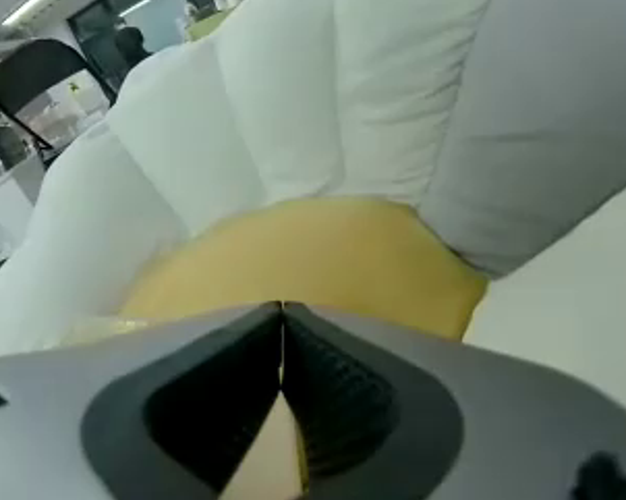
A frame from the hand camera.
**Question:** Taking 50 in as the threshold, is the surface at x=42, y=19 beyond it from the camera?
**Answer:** Yes.

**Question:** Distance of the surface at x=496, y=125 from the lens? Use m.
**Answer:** About 0.247 m.

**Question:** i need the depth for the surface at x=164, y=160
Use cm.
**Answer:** About 44.2 cm.

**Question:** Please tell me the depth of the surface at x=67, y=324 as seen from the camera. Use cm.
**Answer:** About 34.1 cm.

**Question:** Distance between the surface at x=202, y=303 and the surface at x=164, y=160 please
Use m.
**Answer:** About 0.246 m.

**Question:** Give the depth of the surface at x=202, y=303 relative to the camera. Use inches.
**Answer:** About 13.3 in.

